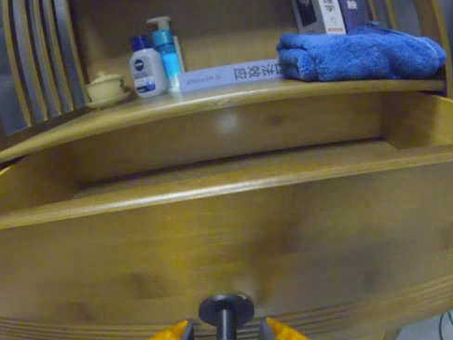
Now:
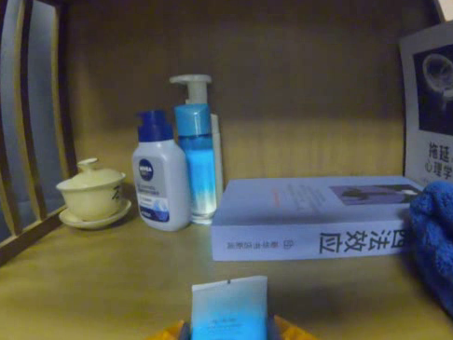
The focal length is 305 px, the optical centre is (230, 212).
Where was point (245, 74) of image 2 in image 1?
[190, 14]
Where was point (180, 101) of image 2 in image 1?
[153, 31]
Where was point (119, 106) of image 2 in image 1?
[114, 43]
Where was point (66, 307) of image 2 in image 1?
[108, 113]
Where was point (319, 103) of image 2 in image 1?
[238, 23]
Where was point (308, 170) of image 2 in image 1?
[238, 61]
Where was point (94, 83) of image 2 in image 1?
[97, 31]
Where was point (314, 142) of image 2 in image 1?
[239, 45]
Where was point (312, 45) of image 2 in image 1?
out of view
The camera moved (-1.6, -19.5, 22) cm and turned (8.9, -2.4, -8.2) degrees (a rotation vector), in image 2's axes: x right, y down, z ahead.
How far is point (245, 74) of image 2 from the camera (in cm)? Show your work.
Match in image 1: (190, 14)
Lens distortion: too large to triangulate
Depth: about 34.4 cm
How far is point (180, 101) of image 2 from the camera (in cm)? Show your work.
Match in image 1: (153, 31)
Lens distortion: too large to triangulate
Depth: about 36.3 cm
